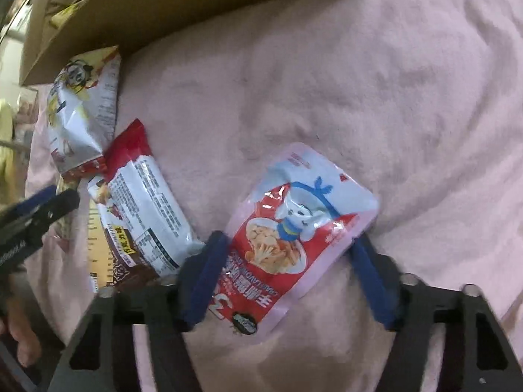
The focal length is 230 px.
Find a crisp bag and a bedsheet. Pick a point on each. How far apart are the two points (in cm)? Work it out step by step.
Crisp bag: pixel (307, 210), depth ~ 9.9 cm
Bedsheet: pixel (446, 82), depth ~ 9.1 cm
Offset in the image plane ~ 9.7 cm
Depth offset = 9.9 - 9.1 = 0.8 cm
Straight-line distance = sqrt(offset in the image plane**2 + depth offset**2) = sqrt(9.7**2 + 0.8**2) = 9.7 cm
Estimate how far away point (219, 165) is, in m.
0.11
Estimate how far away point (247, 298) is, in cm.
10.1
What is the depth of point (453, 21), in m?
0.09
